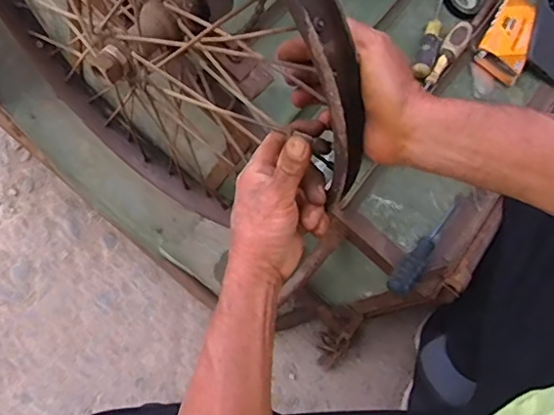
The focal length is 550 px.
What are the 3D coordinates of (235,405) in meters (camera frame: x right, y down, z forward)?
(-0.031, 0.149, 0.416)

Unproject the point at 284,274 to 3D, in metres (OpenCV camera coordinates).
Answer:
(0.007, 0.060, 0.495)

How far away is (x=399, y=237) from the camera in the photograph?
73.9 centimetres

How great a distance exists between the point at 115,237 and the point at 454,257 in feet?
1.88

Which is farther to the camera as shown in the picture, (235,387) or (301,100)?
(301,100)

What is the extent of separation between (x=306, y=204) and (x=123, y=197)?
0.45 m

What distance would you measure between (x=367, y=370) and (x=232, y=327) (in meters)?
0.56

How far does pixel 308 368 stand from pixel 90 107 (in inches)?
21.35

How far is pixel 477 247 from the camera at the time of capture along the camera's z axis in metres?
0.73

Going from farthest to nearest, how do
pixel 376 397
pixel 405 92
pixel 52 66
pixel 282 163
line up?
pixel 376 397
pixel 52 66
pixel 282 163
pixel 405 92

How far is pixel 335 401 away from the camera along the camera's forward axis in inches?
36.12

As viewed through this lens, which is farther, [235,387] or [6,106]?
[6,106]

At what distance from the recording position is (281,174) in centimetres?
46.4

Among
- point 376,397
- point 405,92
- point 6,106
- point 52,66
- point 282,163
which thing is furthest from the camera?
point 376,397

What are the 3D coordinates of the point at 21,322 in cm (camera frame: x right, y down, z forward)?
(-41.9, 18.9, 89.7)

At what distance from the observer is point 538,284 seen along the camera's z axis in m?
0.65

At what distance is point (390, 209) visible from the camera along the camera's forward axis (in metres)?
0.74

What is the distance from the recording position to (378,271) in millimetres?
766

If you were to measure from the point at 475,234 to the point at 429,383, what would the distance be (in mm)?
242

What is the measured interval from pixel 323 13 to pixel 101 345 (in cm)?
69.9

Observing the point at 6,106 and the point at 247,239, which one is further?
the point at 6,106

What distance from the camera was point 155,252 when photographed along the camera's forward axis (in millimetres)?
847

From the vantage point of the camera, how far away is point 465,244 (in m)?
0.74
